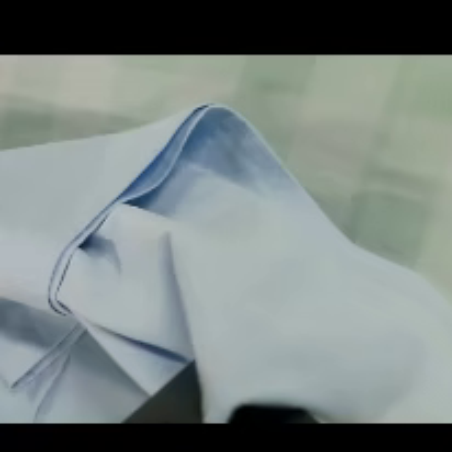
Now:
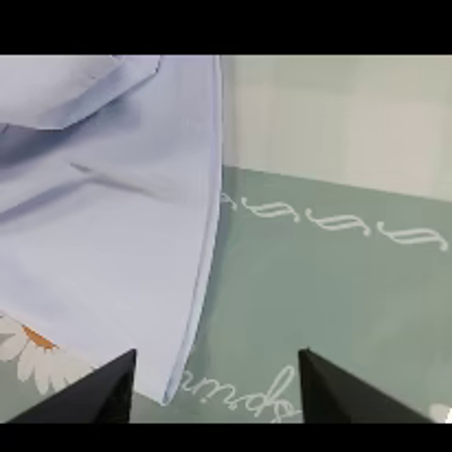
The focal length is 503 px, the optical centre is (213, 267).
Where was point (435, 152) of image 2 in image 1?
out of view
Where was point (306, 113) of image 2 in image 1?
out of view
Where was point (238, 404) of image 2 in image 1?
out of view
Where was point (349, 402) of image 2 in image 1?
on the gripper
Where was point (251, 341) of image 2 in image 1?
out of view
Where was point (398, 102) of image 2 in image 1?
out of view
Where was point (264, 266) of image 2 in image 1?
out of view
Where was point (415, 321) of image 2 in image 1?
out of view
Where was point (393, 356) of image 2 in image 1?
out of view
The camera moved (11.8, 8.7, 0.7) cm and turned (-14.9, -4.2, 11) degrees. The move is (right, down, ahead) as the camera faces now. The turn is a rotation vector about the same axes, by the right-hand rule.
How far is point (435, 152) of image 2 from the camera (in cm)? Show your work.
Same point in image 1: out of view, so can't triangulate
Depth ≈ 21.5 cm
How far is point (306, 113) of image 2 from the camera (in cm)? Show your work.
Same point in image 1: out of view, so can't triangulate
Depth ≈ 23.2 cm
